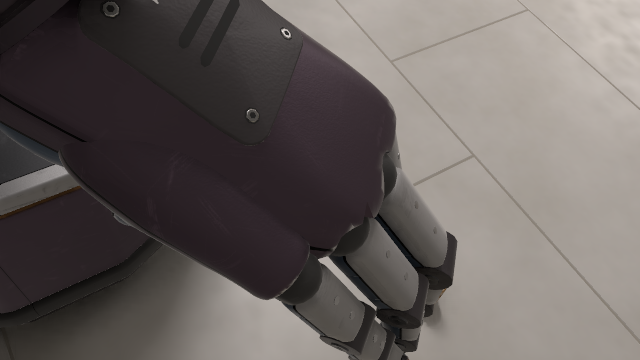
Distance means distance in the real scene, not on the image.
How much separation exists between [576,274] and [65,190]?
0.581 metres

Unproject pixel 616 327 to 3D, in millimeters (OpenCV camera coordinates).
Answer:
(346, 172, 645)

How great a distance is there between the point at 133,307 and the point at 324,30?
0.509 meters

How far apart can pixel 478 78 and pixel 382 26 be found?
0.574 feet

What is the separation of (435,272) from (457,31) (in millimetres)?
821

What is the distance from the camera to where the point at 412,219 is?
0.143m

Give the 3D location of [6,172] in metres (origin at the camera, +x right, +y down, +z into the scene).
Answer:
(-0.221, -0.005, 0.389)

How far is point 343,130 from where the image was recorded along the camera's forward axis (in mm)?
124

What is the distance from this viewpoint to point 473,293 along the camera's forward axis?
2.128ft

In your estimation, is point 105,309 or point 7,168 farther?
point 105,309

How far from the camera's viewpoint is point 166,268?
0.622m

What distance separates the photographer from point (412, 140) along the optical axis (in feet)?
2.518

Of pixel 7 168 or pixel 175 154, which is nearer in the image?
pixel 175 154

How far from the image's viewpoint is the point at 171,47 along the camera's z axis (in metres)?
0.099

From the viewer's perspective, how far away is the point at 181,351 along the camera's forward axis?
574mm

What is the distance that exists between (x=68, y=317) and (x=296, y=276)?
0.548m

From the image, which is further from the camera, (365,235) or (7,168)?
(7,168)

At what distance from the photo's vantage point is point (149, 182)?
0.334 ft

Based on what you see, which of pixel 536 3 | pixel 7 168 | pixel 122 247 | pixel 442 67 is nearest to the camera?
pixel 7 168

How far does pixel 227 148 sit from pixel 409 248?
6.5 cm

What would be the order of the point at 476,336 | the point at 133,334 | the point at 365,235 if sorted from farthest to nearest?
1. the point at 476,336
2. the point at 133,334
3. the point at 365,235

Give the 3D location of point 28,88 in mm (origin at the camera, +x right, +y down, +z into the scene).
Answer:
(-49, -15, 93)

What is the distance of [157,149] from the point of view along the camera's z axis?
10.3 cm
